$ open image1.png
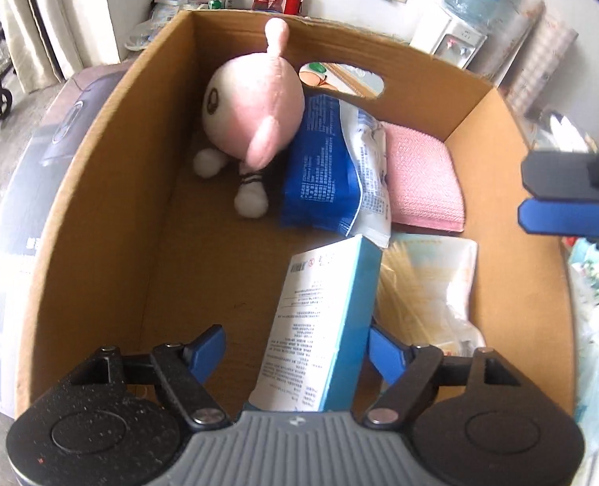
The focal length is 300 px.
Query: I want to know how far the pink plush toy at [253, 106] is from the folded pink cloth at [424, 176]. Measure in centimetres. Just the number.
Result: 15.3
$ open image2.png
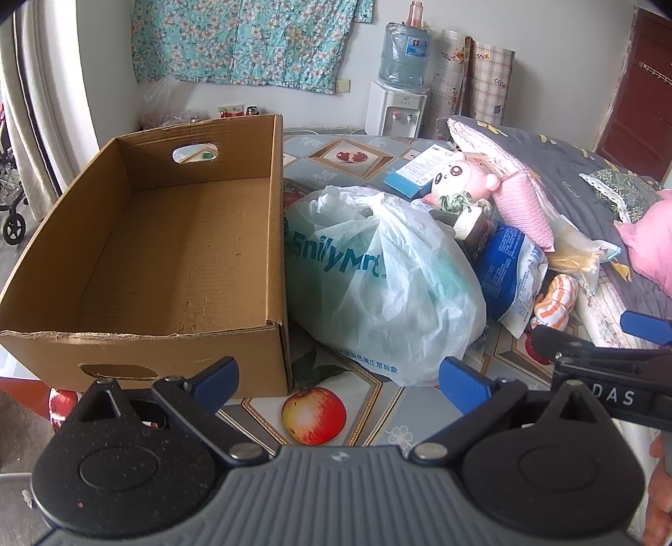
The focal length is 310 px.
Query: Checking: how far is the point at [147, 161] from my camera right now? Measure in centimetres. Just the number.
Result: 42.5
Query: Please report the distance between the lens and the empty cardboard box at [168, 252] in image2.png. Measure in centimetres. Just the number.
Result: 37.2
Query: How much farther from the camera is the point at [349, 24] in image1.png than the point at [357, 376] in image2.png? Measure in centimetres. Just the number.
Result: 104.1
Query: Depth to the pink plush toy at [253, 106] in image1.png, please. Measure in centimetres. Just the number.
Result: 17.1
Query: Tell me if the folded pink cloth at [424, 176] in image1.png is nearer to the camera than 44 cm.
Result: yep
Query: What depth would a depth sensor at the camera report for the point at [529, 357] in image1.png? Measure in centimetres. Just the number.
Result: 14.3
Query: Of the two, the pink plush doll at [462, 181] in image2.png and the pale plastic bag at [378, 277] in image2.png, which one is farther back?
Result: pink plush doll
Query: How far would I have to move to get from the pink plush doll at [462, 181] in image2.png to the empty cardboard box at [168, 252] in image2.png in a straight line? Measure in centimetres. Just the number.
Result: 41.5
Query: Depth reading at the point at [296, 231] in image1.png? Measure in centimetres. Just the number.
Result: 21.5
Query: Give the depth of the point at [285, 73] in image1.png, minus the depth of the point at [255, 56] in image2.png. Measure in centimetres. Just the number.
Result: -120.0
